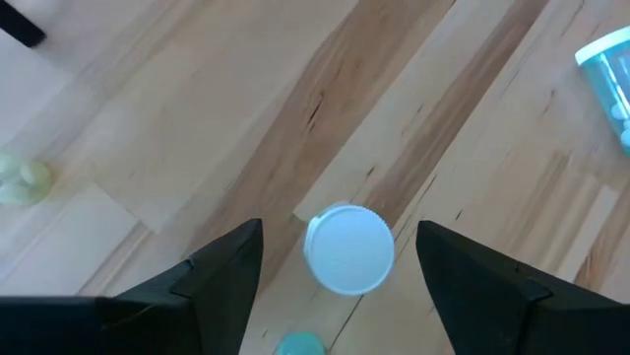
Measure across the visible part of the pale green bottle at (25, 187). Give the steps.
Actual size ~ 2.0 cm
Endpoints: (25, 161), (25, 204)
Size in pixels = 204 - 161 = 43 px
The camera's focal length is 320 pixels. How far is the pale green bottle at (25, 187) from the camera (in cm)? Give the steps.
Distance from the camera = focal length * actual size / size in pixels = 320 * 2.0 / 43 = 14.9 cm
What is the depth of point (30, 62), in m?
0.157
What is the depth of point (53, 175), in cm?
14.8
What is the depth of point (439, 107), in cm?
16.8
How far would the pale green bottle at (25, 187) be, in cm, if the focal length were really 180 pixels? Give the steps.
Distance from the camera = focal length * actual size / size in pixels = 180 * 2.0 / 43 = 8.4 cm
